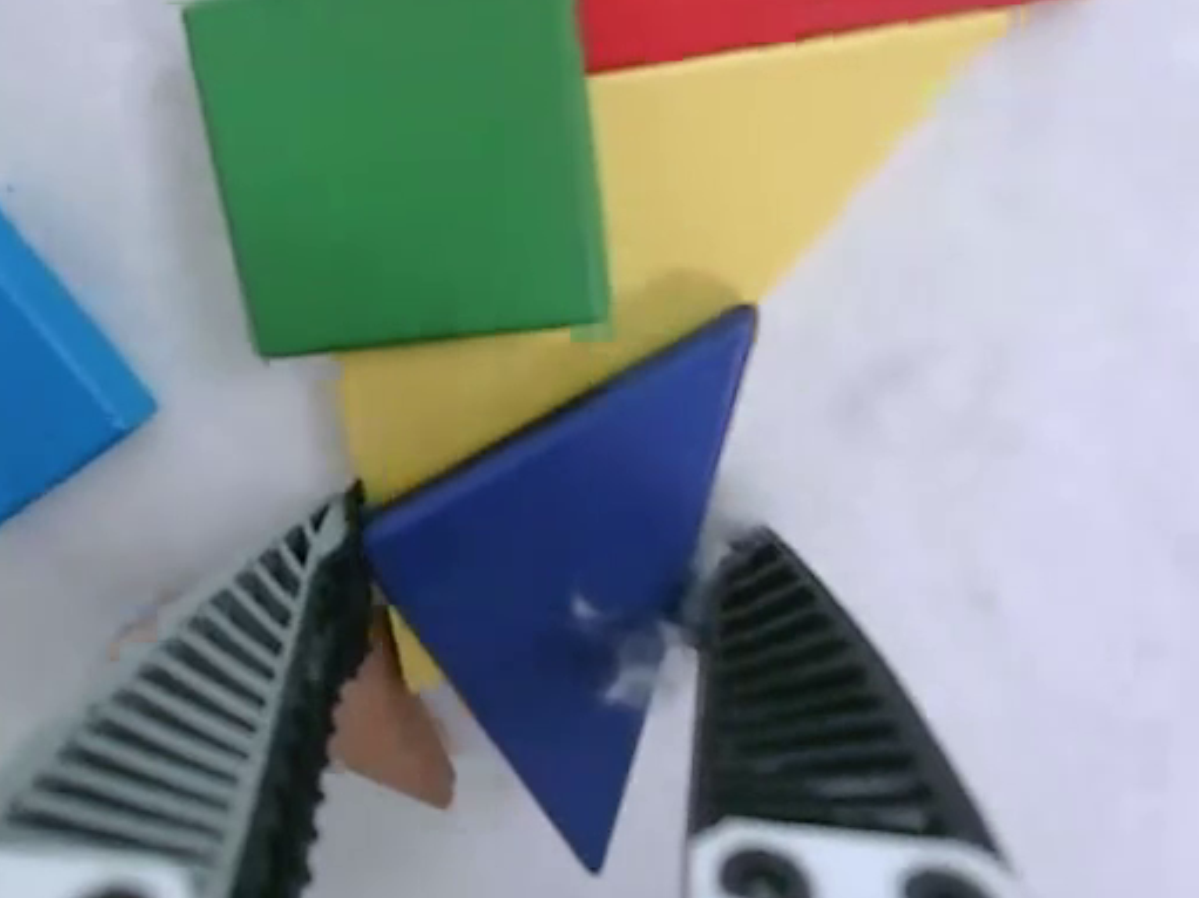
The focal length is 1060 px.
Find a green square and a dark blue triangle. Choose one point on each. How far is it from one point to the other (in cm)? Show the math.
Green square: at (400, 146), depth ≈ 9.4 cm
Dark blue triangle: at (561, 552), depth ≈ 11.4 cm
Gap in the image plane ≈ 4.3 cm
Depth gap = 11.4 - 9.4 = 2.0 cm
Total distance = √(gap in the image plane² + depth gap²) = √(4.3² + 2.0²) = 4.7 cm
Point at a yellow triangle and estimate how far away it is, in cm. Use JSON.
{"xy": [740, 169], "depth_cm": 10.2}
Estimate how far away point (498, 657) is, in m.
0.119
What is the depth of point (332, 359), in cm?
12.3
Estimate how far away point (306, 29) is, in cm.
9.2
